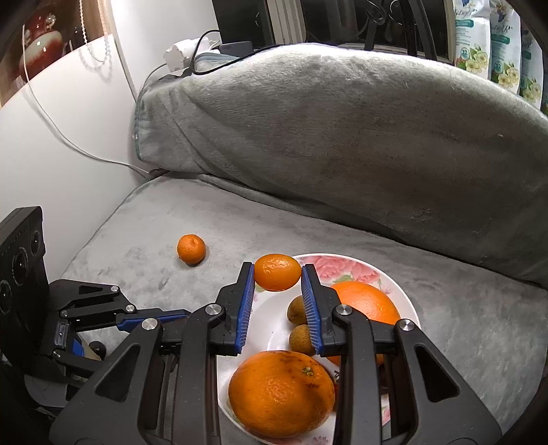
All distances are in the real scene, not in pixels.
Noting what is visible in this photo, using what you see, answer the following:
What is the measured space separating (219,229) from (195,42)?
0.30 metres

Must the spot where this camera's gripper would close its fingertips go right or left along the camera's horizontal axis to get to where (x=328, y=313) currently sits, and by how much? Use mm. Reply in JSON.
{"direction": "right", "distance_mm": 21}

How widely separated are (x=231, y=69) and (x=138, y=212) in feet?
1.06

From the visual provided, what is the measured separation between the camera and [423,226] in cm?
18.6

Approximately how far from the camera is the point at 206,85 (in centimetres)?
21.1

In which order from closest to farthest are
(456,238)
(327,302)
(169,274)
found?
1. (327,302)
2. (456,238)
3. (169,274)

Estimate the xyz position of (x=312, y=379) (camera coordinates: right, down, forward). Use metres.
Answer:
(0.023, 0.102, 0.101)

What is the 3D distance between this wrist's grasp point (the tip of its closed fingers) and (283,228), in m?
0.14

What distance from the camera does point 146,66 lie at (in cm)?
32.3

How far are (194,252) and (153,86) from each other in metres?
0.37

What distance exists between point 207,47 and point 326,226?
0.33m

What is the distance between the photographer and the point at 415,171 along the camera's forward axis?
153mm

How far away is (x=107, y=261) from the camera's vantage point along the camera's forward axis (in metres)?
0.28

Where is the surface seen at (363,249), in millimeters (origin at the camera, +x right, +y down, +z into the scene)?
(100, 38, 223)

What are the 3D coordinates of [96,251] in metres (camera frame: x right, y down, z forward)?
(-0.356, 0.071, 0.300)

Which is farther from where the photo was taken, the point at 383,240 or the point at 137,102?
the point at 137,102

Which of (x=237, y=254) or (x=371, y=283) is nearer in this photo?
(x=371, y=283)

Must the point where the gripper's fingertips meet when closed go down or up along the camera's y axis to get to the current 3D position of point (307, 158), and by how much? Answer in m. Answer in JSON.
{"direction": "up", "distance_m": 0.094}

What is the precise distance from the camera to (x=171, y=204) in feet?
1.16

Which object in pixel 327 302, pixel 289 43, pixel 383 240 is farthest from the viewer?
pixel 289 43

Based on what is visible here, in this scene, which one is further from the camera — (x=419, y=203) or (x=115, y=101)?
(x=115, y=101)

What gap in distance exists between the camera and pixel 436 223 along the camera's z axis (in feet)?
0.57

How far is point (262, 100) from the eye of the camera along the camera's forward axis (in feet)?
0.61

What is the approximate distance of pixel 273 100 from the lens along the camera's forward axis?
0.18 m

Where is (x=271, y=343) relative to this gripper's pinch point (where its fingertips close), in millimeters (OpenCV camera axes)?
(-5, 81, 38)

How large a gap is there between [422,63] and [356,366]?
7.88 inches

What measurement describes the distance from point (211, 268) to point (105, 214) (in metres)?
0.35
